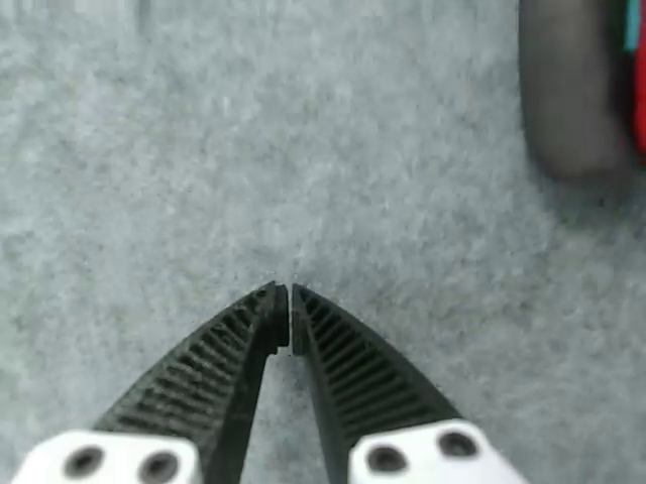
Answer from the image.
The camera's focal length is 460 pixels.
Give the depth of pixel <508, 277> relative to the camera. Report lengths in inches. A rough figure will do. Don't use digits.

five inches

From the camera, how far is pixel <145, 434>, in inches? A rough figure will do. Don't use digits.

three inches

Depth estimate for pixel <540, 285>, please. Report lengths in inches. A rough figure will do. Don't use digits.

five inches

